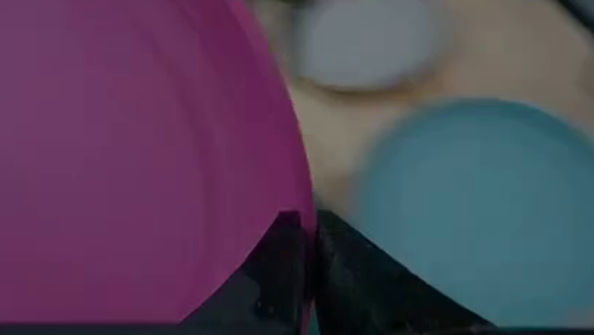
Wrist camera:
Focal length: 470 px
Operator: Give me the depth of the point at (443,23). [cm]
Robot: 53.7
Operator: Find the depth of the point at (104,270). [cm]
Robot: 14.4
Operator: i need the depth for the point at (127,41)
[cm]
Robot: 12.5
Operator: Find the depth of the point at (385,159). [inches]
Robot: 15.1
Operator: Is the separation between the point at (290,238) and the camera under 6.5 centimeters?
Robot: No
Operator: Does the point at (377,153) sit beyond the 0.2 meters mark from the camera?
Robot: Yes
